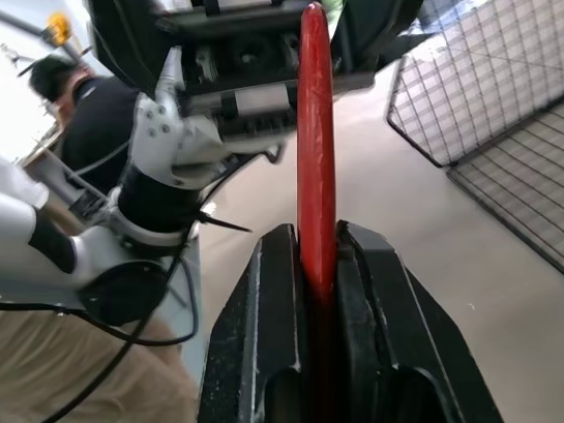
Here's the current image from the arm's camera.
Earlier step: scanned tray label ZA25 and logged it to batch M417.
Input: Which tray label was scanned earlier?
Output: ZA25
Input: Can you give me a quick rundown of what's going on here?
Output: A black gripper holds a long, glossy red object above a pale surface. A white and black robot arm with a dark cable is on the left, and someone in dark clothing is behind it. Part of a wire mesh item is visible on the right.
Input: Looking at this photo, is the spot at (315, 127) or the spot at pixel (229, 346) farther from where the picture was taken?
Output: spot at (315, 127)
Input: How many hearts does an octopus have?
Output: An octopus has three hearts.
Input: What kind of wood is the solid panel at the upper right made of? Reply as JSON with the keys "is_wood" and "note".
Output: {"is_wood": false, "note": "It isn't a solid wooden panel; it is an open mesh of dark wire."}
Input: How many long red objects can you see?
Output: There is one long red object.
